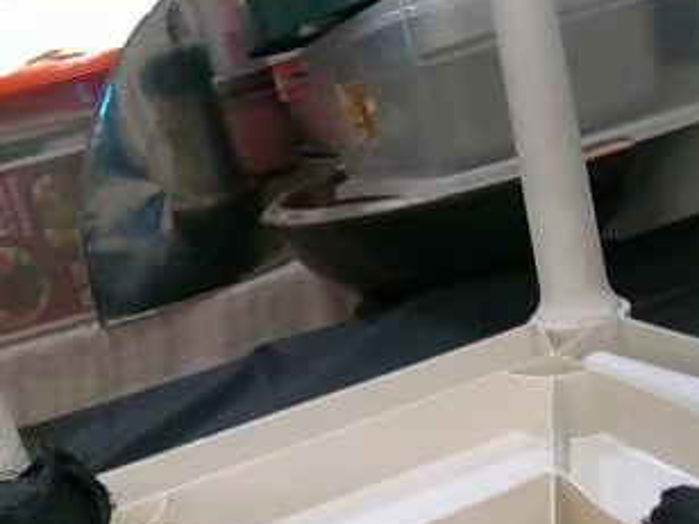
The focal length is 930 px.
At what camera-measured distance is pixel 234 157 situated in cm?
109.7

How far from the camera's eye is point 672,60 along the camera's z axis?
75.1cm

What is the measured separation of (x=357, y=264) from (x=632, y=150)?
0.24 meters

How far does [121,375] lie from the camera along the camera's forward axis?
1022mm

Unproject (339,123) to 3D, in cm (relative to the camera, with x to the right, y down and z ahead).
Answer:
(-1.0, -13.1, 90.7)

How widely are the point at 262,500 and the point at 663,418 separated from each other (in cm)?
18.9

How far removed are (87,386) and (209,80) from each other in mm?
374

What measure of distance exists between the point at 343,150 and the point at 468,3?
10.13 inches

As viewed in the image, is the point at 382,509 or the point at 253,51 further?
the point at 253,51

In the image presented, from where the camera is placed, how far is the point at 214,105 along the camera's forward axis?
1.08 meters

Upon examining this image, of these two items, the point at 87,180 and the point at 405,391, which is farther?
the point at 87,180

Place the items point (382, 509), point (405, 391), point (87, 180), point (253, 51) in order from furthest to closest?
1. point (87, 180)
2. point (253, 51)
3. point (405, 391)
4. point (382, 509)

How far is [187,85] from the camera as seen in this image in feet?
3.48

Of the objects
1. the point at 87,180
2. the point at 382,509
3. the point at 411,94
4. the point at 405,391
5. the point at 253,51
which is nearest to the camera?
the point at 382,509

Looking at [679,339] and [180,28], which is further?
[180,28]

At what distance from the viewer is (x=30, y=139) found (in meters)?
1.01

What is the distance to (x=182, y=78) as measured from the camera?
105.9 cm

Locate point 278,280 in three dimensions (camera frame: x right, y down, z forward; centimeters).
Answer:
(-8.0, 2.1, 104.5)

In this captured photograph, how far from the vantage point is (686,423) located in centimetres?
38.9

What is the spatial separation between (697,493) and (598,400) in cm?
35.4

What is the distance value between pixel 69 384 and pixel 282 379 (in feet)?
1.50

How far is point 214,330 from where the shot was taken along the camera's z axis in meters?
1.04

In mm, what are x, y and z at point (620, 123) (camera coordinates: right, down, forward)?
(209, -105, 729)
